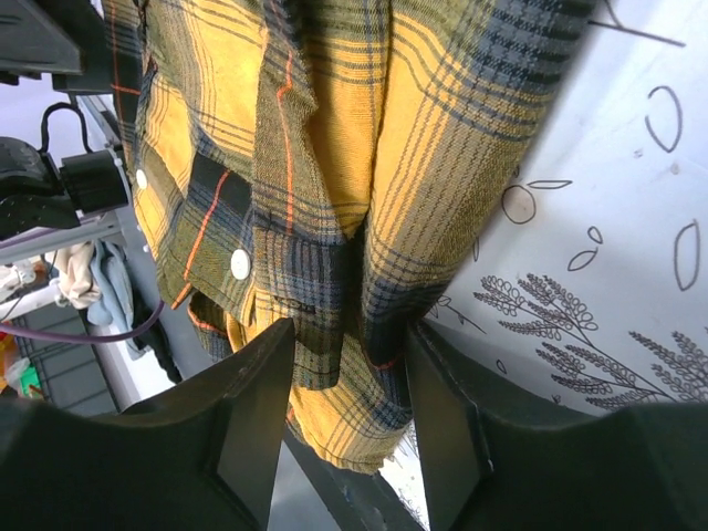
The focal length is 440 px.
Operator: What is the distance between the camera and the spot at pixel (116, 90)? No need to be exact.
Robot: About 11 in.
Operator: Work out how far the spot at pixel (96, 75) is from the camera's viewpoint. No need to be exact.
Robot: About 11 in.
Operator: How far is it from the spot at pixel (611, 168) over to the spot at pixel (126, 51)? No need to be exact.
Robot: About 11 in.
